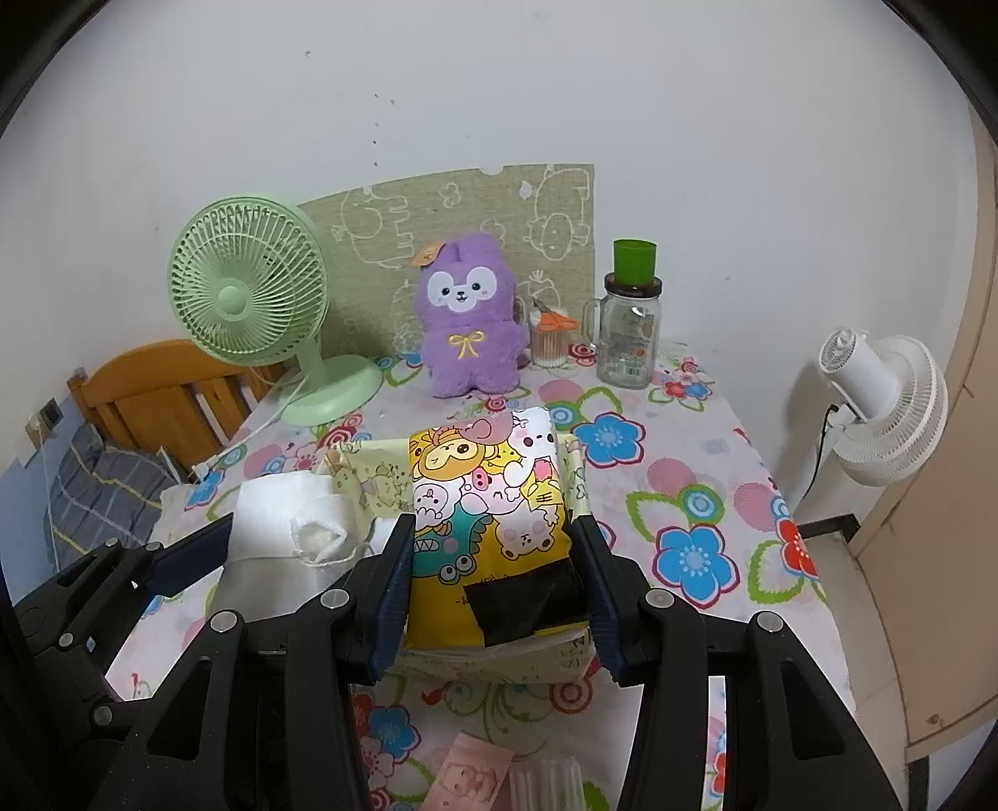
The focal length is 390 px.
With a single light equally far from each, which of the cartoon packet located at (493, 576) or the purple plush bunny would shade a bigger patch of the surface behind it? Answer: The purple plush bunny
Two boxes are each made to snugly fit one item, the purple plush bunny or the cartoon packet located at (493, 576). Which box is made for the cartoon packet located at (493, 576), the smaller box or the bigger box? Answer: The smaller box
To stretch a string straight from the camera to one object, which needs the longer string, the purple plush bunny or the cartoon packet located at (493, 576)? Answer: The purple plush bunny
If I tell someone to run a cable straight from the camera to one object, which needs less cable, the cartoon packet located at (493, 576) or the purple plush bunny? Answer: The cartoon packet
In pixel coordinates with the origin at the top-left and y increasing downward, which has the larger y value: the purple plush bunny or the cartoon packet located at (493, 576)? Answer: The cartoon packet
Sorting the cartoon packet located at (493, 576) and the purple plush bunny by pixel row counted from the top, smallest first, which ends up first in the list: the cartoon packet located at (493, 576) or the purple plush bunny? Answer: The purple plush bunny
